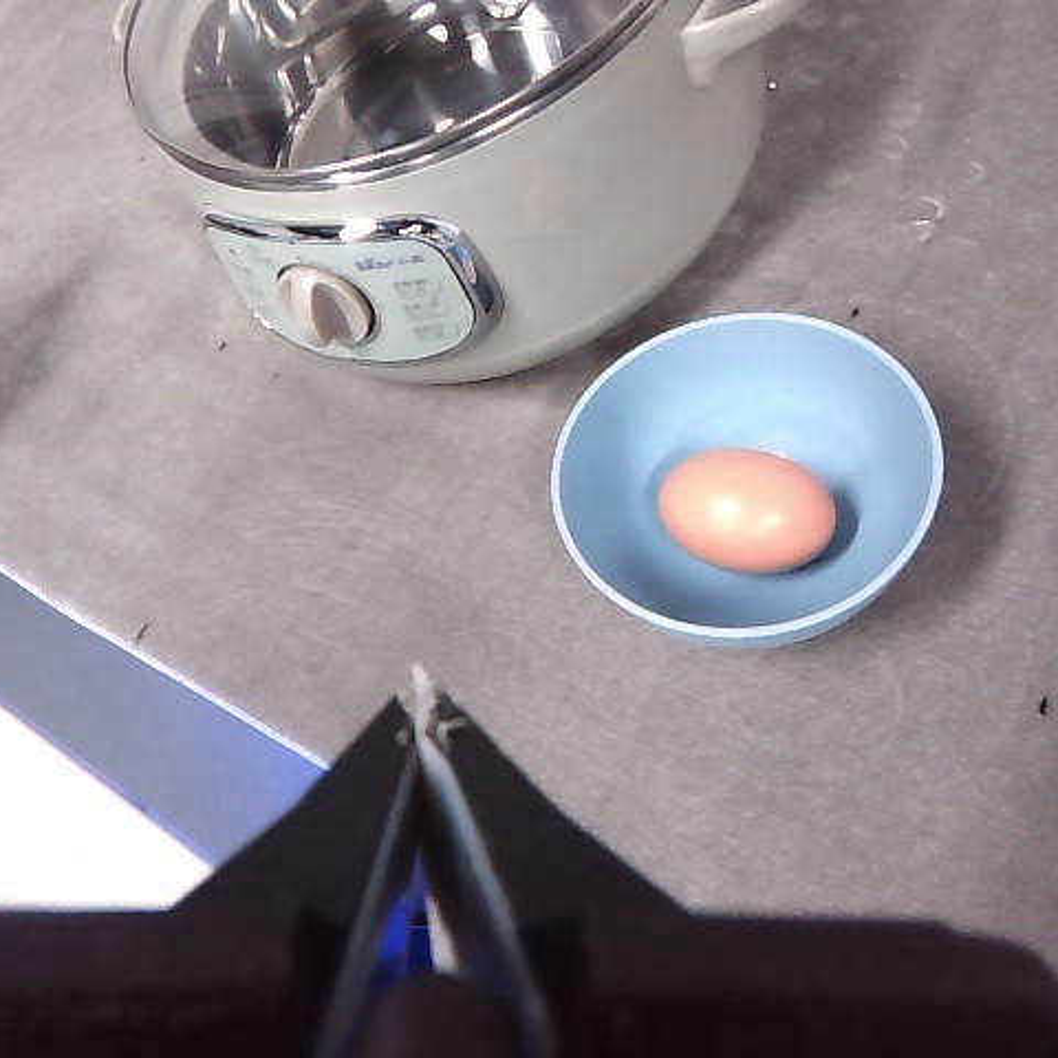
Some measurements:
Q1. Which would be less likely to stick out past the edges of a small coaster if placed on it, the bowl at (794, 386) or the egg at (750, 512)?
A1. The egg

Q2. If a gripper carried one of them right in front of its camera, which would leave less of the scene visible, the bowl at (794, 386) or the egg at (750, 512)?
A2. The bowl

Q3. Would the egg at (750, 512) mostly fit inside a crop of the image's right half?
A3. Yes

